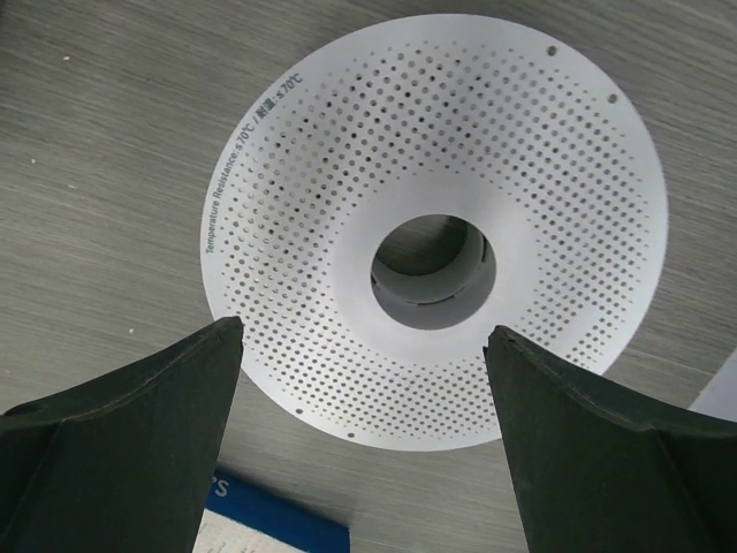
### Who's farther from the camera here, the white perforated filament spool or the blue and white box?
blue and white box

